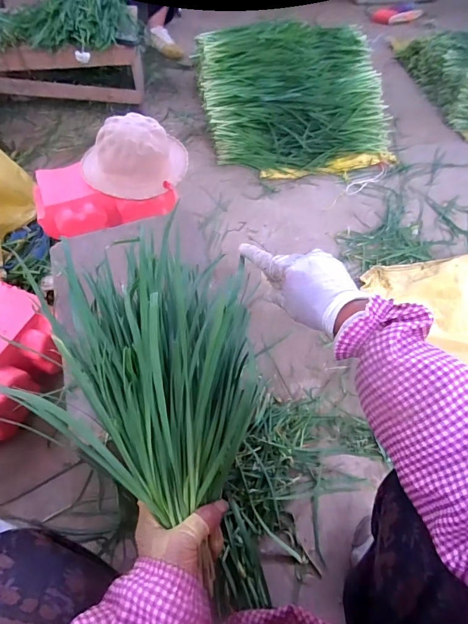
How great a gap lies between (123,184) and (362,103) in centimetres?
85.5

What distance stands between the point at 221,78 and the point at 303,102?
281mm

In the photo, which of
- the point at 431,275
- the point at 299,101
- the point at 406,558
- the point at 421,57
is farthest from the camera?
the point at 421,57

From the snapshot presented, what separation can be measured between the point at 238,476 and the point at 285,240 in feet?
2.157

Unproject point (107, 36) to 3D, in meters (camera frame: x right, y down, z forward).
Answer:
(-0.389, -0.850, 1.159)

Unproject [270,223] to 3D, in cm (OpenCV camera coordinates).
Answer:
(10.5, -25.7, 109.7)

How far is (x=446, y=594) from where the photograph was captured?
12.76 inches

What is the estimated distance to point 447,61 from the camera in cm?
145.4

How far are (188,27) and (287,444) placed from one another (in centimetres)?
199.2

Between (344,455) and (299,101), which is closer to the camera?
(344,455)

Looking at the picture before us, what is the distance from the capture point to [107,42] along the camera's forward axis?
1.153 meters

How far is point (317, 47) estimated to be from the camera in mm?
1247

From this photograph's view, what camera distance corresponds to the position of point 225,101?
1213 millimetres

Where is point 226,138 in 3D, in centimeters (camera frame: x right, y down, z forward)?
(-2.5, -56.4, 122.0)

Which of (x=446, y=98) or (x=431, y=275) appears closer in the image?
(x=431, y=275)

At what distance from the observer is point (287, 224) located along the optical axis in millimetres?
1097

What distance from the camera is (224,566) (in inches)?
23.59

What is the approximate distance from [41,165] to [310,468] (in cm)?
125.1

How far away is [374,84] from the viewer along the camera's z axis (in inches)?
48.03

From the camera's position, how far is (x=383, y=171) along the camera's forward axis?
123.4cm

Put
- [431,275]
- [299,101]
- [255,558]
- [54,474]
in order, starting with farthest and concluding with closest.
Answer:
[299,101], [431,275], [54,474], [255,558]

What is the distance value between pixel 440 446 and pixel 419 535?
4.58 inches

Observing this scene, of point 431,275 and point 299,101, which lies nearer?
point 431,275
